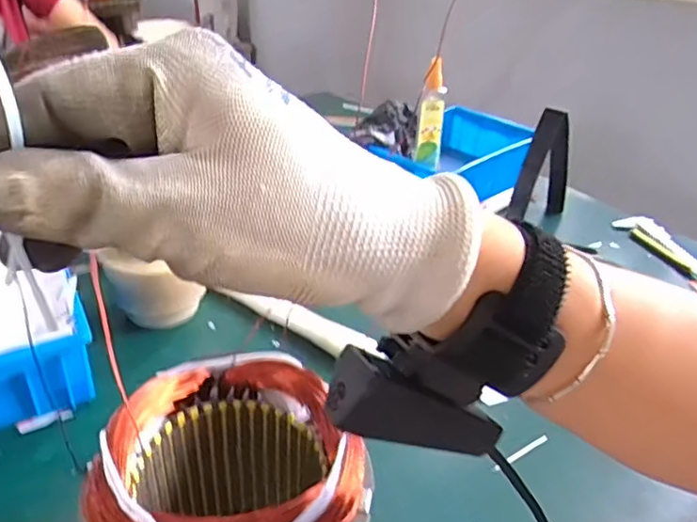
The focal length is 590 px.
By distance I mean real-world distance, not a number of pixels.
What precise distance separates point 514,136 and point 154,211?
98.9cm

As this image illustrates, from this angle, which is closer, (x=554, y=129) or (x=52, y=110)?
(x=52, y=110)

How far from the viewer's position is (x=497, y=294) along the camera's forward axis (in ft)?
0.645

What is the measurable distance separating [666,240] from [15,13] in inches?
51.75

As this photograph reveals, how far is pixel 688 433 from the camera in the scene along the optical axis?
24.3cm

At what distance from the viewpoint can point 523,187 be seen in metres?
0.890

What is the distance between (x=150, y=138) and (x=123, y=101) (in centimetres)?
1.1

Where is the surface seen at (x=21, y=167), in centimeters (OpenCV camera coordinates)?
(-8.1, -2.3, 14.6)

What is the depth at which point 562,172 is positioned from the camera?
939 millimetres

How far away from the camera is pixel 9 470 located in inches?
19.53

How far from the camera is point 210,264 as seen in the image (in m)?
0.152

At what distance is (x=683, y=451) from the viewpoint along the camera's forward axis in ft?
0.817

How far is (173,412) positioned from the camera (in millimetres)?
356

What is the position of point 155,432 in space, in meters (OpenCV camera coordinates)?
(-0.114, 0.101, 0.347)

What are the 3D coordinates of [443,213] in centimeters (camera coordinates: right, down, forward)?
(2.8, -1.4, 17.6)

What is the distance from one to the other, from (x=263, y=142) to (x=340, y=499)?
0.216 metres

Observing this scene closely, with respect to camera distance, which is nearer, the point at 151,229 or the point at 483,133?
the point at 151,229

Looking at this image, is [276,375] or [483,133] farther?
[483,133]

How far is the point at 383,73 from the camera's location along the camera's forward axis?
204.7 cm

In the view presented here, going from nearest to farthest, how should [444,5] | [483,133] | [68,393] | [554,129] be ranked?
[68,393] → [554,129] → [483,133] → [444,5]

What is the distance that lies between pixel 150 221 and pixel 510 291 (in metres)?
0.116

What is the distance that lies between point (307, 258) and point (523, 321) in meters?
0.082

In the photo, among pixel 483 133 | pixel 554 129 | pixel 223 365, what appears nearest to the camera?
pixel 223 365
